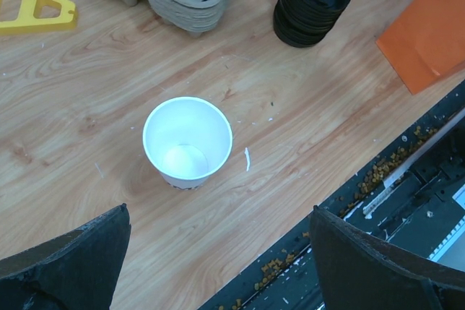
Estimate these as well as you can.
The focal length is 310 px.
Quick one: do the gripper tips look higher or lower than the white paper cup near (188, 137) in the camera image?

lower

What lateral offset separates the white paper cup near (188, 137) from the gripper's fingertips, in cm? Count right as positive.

-4.3

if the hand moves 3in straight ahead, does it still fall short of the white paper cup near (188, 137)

yes

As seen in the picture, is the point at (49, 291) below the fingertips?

yes

